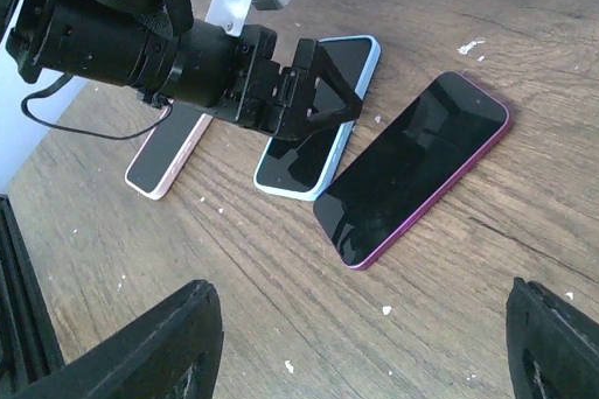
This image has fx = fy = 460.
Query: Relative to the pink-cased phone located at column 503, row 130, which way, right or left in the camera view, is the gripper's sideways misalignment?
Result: Left
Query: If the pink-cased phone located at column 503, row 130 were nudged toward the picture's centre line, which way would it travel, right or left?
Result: Left
